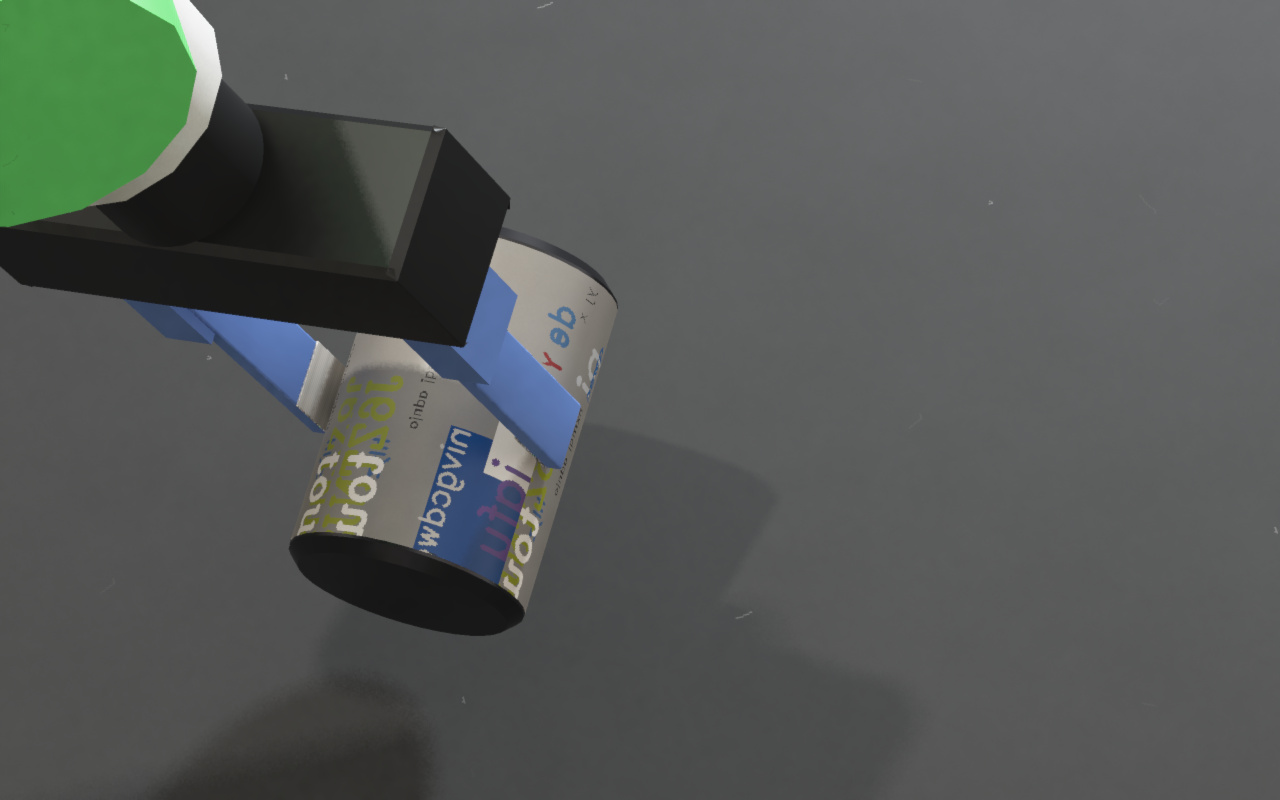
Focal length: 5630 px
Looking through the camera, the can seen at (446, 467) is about 1.67 meters away.
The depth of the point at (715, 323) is 1.84 meters.
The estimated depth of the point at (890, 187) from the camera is 1.88 meters.
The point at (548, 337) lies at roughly 1.69 meters from the camera.
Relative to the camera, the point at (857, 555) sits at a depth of 1.79 meters.
